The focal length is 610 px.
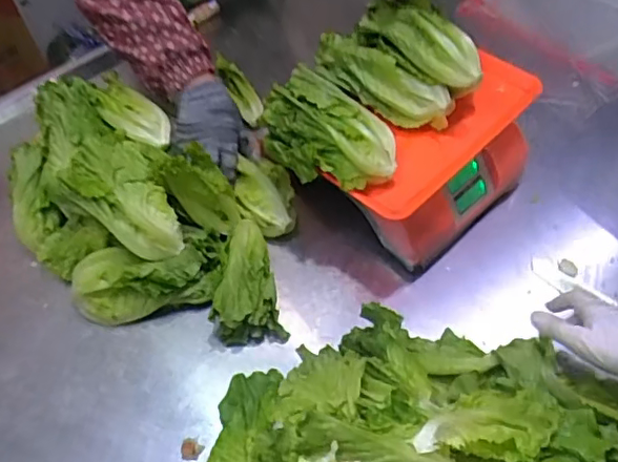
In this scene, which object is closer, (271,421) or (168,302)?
(271,421)

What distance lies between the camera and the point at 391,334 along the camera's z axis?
2.017 feet

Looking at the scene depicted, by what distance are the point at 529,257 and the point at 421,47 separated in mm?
296

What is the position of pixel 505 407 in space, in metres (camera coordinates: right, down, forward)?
(0.171, 0.154, 0.529)

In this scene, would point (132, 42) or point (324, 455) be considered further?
point (132, 42)

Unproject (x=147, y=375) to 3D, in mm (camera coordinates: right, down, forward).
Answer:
(-186, 167, 701)

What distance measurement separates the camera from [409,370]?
1.922 ft

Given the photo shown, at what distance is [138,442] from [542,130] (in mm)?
669

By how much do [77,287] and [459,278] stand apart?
18.24 inches

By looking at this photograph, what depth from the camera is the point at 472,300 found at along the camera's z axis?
0.745 m

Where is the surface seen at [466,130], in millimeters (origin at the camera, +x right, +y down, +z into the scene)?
(192, -122, 740)

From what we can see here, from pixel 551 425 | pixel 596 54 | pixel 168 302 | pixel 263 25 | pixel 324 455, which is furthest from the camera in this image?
pixel 263 25

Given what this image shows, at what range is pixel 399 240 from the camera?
701mm

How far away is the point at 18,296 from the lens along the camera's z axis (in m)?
0.744

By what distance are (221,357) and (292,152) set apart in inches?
9.96

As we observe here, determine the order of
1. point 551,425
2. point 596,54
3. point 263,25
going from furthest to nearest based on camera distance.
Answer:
point 263,25 > point 596,54 > point 551,425

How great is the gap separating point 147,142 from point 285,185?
7.26 inches

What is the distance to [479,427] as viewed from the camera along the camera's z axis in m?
0.500

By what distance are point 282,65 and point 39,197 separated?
1.615ft

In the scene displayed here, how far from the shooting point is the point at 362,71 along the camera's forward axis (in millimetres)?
731

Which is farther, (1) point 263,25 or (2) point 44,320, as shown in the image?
(1) point 263,25

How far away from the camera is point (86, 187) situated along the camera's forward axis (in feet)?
2.226

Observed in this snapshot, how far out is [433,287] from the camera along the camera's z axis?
2.457ft
